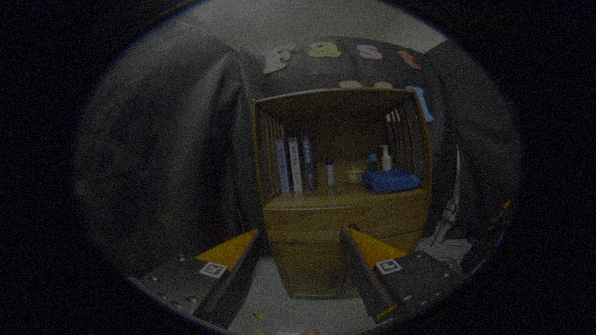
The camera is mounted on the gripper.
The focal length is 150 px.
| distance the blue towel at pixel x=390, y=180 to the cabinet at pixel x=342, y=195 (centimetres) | 17.7 |
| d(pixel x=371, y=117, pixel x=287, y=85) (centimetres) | 54.9 |
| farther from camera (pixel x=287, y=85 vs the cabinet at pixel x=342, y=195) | pixel x=287, y=85 |
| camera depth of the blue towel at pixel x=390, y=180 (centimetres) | 44.7 |
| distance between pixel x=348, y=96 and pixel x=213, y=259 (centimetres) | 57.2 |
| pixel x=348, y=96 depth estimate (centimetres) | 44.5 |
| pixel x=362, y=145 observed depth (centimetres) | 72.9 |
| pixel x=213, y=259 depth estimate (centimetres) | 7.6 |
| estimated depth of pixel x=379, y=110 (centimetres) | 57.1 |
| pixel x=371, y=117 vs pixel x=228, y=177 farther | pixel x=228, y=177 |
